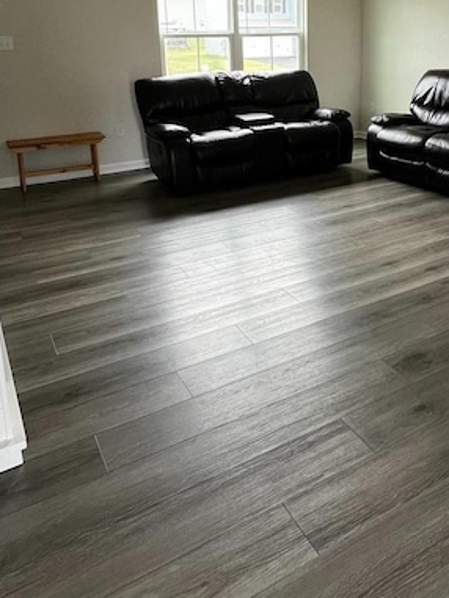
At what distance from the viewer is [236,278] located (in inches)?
125

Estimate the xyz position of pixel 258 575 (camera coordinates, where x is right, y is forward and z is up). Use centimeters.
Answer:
(10, 163, -68)

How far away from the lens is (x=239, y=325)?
2.72m

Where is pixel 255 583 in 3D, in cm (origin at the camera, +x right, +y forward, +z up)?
(10, 162, -69)

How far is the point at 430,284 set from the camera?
2913mm

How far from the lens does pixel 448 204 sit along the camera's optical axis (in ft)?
13.4

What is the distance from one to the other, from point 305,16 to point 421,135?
2.49m

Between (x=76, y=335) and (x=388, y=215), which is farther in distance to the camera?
(x=388, y=215)

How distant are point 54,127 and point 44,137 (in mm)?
141

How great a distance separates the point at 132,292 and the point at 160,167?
2072 millimetres

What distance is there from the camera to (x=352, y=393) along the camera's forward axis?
2.21 meters

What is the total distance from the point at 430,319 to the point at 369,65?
4716mm

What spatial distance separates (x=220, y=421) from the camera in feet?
7.05

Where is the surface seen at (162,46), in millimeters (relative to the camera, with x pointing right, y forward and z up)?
(-659, 5166, 2602)

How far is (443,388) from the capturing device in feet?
7.16

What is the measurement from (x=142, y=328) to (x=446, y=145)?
2854 mm

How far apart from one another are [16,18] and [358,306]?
158 inches

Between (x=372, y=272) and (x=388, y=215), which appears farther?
(x=388, y=215)

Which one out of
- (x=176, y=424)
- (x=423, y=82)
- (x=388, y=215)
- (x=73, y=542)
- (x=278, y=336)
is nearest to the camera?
(x=73, y=542)

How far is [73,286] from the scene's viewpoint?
3.19 m

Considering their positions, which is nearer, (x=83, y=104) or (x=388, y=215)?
(x=388, y=215)

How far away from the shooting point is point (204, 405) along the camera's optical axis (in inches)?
87.8

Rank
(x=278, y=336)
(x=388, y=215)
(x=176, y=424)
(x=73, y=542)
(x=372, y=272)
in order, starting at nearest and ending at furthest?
(x=73, y=542) < (x=176, y=424) < (x=278, y=336) < (x=372, y=272) < (x=388, y=215)
